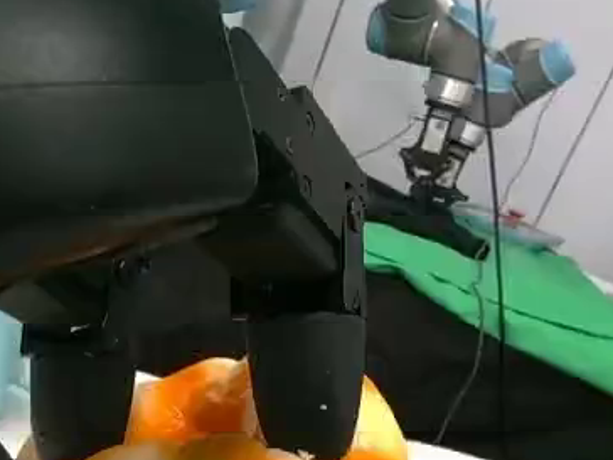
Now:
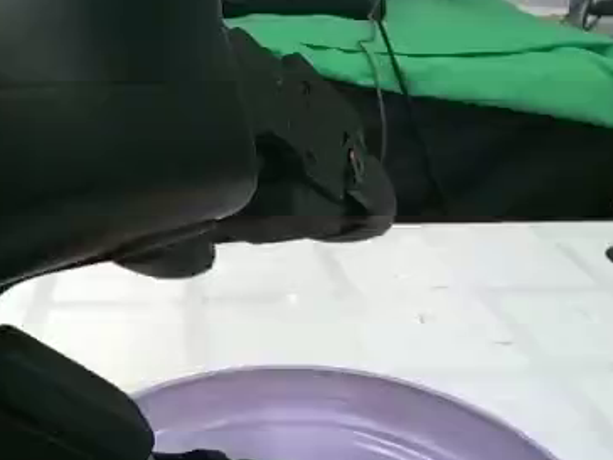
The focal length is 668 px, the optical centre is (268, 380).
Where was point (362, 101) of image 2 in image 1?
[461, 334]
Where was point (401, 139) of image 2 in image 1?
[487, 376]
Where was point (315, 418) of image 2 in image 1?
out of view
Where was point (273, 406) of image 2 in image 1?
out of view
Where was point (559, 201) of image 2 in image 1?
out of view
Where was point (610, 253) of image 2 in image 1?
out of view
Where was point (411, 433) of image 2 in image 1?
out of view
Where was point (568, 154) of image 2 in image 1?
out of view
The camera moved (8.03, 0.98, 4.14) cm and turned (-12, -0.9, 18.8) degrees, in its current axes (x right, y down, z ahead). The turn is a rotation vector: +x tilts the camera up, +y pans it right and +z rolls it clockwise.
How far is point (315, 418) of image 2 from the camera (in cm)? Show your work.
Same point in image 1: out of view, so can't triangulate
Depth by eye ≈ 27.4 cm
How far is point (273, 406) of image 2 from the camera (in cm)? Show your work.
Same point in image 1: out of view, so can't triangulate
Depth by eye ≈ 27.3 cm
